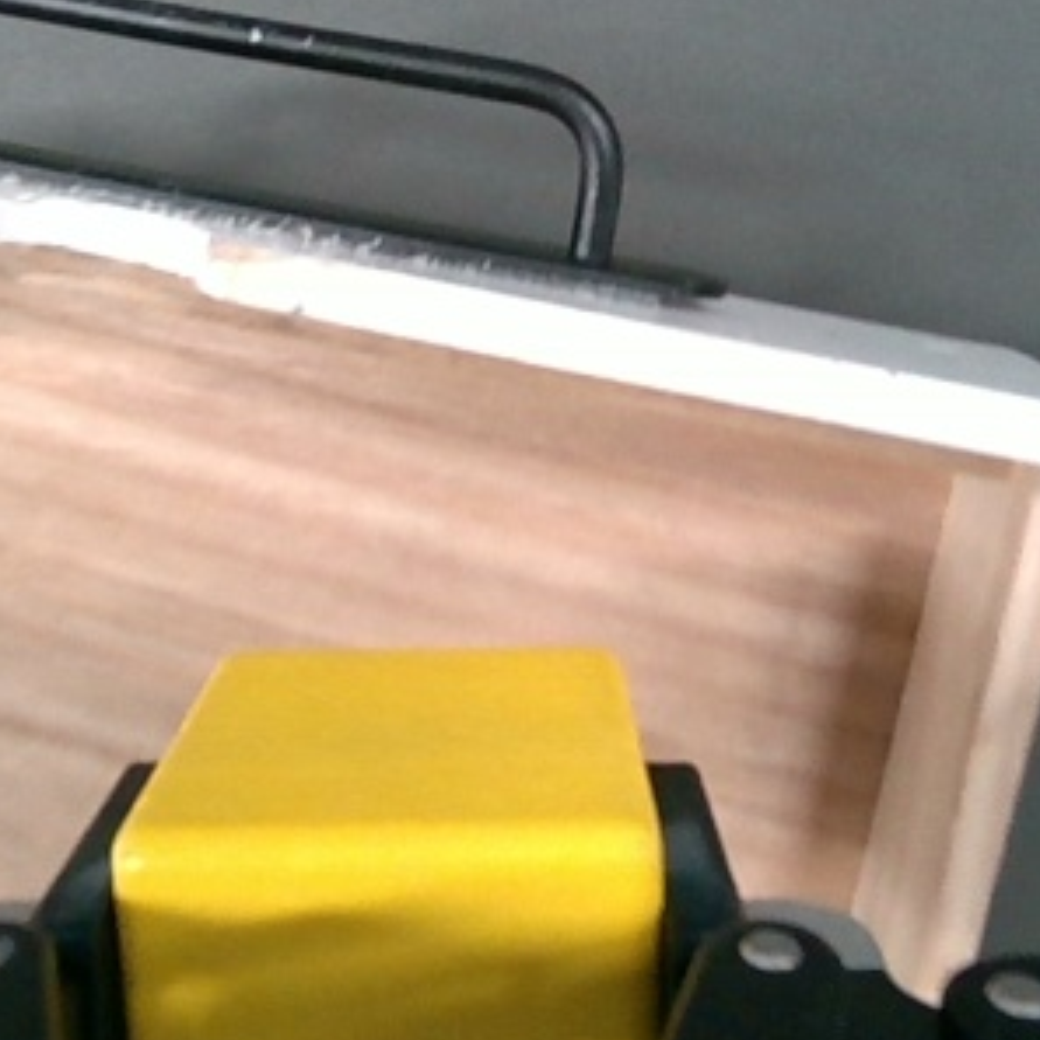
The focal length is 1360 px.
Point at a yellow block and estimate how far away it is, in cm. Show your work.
Pixel: (386, 859)
Edges: (120, 927), (656, 927)
Apparent size = 656 − 120 = 536 px
Physical size ≈ 4.9 cm
Depth = focal length × physical size / apparent size = 1360 × 4.9 / 536 = 12.4 cm
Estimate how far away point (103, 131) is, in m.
0.382
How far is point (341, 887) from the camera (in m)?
0.122
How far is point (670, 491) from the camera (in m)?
0.272
